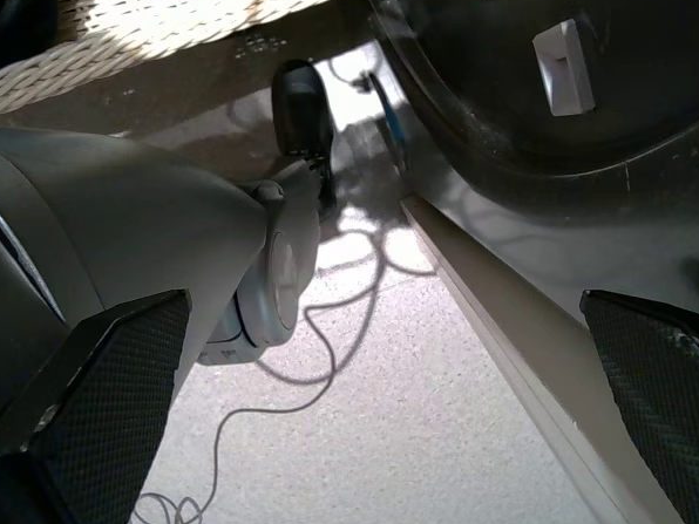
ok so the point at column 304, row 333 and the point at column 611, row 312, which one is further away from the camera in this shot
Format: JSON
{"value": "point at column 304, row 333"}
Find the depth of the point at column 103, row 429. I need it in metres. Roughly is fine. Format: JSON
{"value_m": 0.07}
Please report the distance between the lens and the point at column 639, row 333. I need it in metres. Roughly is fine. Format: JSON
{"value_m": 0.09}
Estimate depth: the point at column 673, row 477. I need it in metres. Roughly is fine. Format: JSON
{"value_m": 0.08}
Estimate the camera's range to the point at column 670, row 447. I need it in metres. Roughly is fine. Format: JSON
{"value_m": 0.08}
